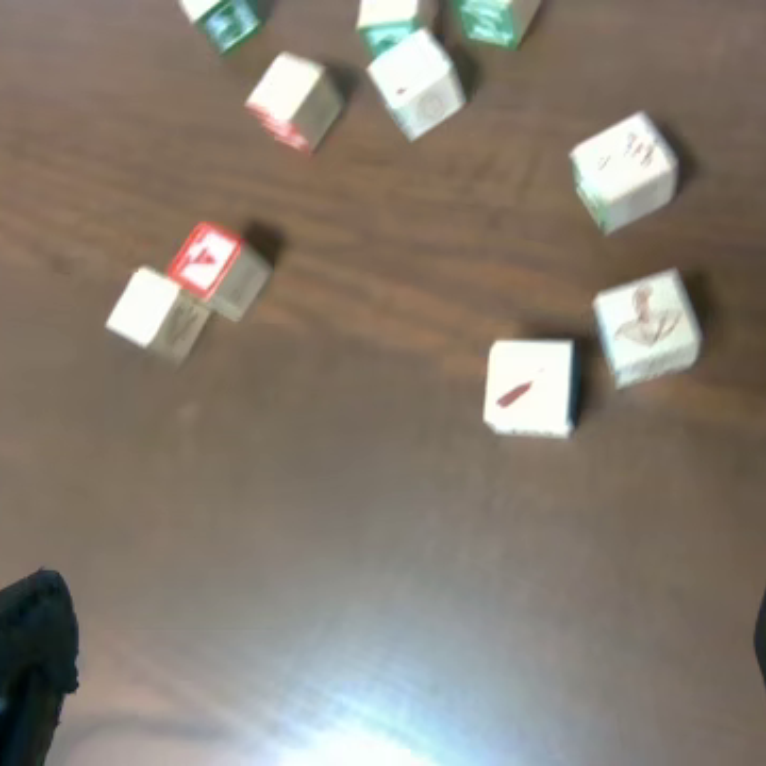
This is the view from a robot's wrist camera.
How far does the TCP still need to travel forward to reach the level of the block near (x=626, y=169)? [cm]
20.8 cm
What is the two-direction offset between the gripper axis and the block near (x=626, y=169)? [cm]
8.5 cm to the right, 3.4 cm up
